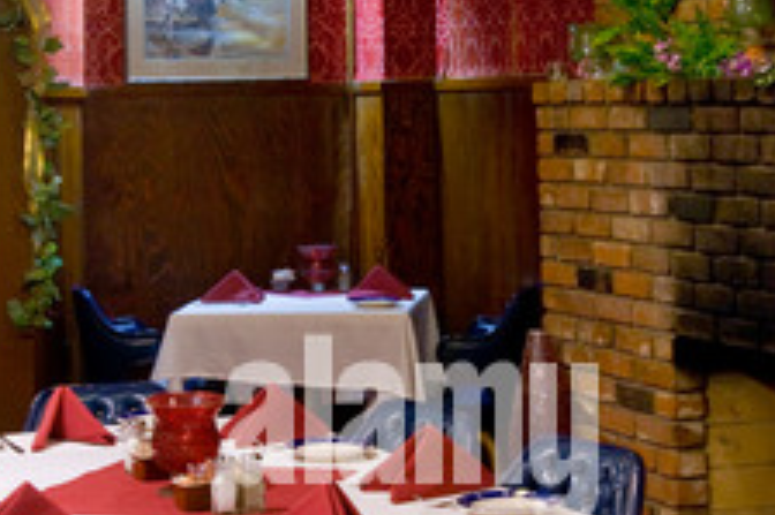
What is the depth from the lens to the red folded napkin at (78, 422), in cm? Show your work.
Edge pixels: (32, 439), (115, 440)
Real size parallel to the image plane ≈ 19.6 cm
Size in pixels = sqrt((115 - 32)^2 + (440 - 439)^2) = 83 px
Focal length ≈ 2010 px
Distance = focal length * real size / size in pixels = 2010 * 19.6 / 83 = 474.7 cm
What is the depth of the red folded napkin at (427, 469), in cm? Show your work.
Edge pixels: (360, 485), (491, 467)
Real size parallel to the image plane ≈ 27.5 cm
Size in pixels = sqrt((491 - 360)^2 + (485 - 467)^2) = 132 px
Distance = focal length * real size / size in pixels = 2010 * 27.5 / 132 = 418.8 cm
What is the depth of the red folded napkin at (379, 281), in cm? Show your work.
Edge pixels: (349, 293), (411, 294)
Real size parallel to the image plane ≈ 24.7 cm
Size in pixels = sqrt((411 - 349)^2 + (294 - 293)^2) = 62 px
Distance = focal length * real size / size in pixels = 2010 * 24.7 / 62 = 800.8 cm
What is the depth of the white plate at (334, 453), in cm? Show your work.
Edge pixels: (294, 453), (366, 453)
Real size parallel to the image plane ≈ 16.3 cm
Size in pixels = 366 - 294 = 72 px
Distance = focal length * real size / size in pixels = 2010 * 16.3 / 72 = 455.0 cm
